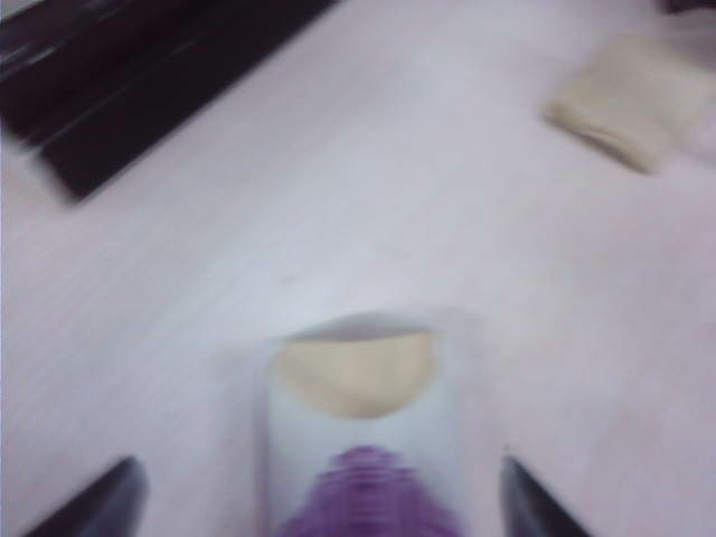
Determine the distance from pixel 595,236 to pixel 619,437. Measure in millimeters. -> Roughly 74 millimetres in a straight line.
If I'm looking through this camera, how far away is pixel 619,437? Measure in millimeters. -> About 153 millimetres.
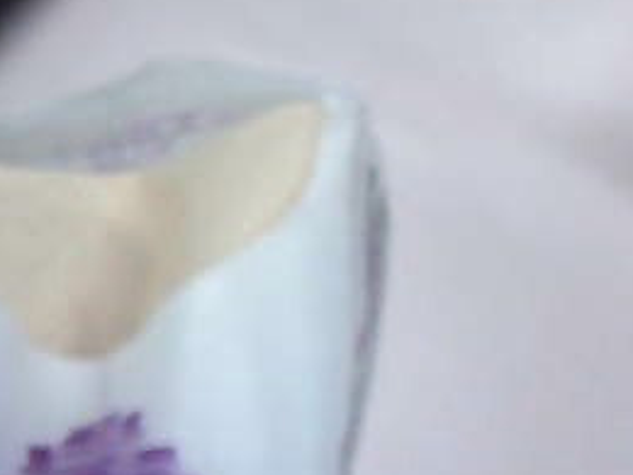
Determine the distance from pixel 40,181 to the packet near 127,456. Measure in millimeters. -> Roughly 28 millimetres in a straight line.
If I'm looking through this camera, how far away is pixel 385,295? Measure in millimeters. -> About 234 millimetres.
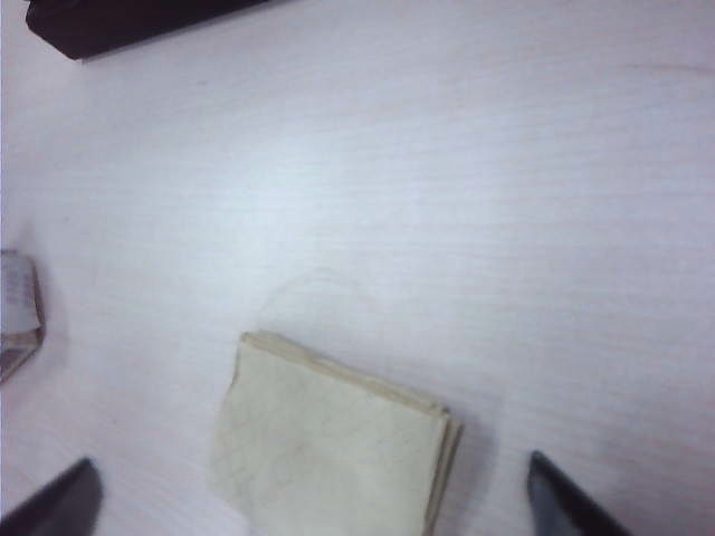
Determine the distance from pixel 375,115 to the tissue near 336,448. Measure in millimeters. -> Roughly 99 millimetres in a straight line.
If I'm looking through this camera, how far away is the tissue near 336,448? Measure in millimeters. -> About 136 millimetres.
